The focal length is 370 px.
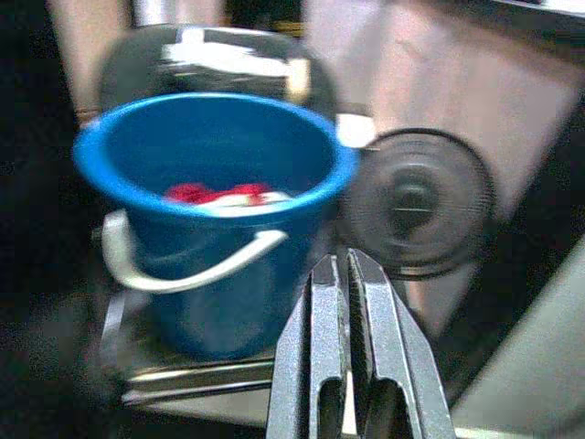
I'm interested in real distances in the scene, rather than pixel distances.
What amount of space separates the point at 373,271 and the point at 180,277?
1.039 ft

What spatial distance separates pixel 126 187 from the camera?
1.100 ft

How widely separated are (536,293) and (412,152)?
328 millimetres

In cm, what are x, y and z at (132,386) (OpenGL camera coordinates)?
(-21.8, -22.0, -49.0)

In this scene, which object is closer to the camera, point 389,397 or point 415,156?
point 389,397

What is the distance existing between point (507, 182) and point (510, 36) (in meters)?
0.33

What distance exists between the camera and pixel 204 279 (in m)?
0.35

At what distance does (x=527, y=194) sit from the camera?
22.97 inches

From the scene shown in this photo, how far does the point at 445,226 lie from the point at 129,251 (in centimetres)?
60.6

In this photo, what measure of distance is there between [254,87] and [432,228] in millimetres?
456

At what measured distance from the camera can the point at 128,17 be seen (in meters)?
1.06

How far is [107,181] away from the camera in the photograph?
1.107ft

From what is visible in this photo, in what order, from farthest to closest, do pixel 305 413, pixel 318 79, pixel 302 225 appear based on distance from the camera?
pixel 318 79, pixel 302 225, pixel 305 413

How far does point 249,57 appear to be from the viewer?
0.60 meters

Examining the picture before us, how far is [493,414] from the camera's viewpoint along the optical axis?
0.72m

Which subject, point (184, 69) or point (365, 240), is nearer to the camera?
point (184, 69)

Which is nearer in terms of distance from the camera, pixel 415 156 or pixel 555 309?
pixel 555 309

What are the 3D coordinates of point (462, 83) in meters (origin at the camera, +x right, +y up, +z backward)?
(0.436, 0.361, -0.980)

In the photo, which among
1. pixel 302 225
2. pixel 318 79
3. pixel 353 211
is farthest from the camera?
pixel 353 211

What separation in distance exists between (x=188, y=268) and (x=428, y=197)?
1.800 ft

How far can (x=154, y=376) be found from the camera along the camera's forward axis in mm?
494

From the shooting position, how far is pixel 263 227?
0.33 m

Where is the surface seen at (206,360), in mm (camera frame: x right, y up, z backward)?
(-125, -193, -509)
